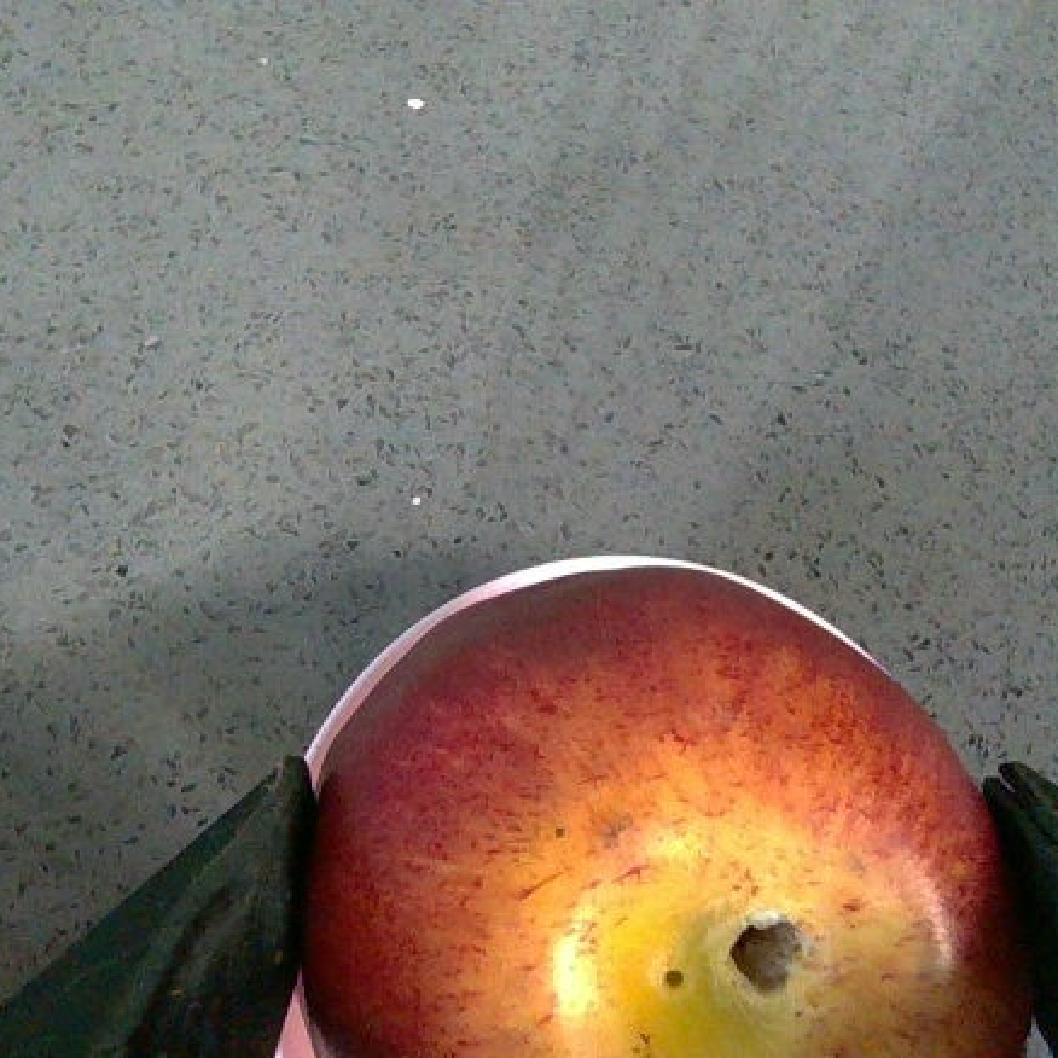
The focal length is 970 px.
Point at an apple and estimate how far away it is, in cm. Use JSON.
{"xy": [663, 894], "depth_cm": 7.8}
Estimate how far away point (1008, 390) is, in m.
0.264
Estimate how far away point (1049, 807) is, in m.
0.088
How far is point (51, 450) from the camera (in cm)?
20.0
